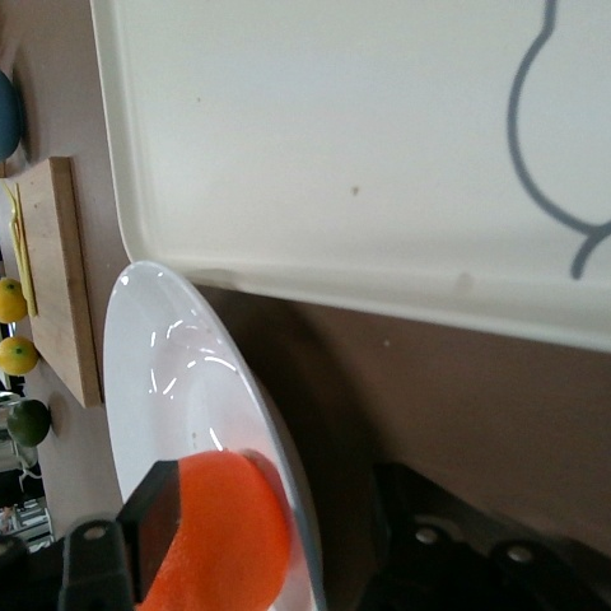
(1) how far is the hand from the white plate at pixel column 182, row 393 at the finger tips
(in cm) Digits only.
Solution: 11.0
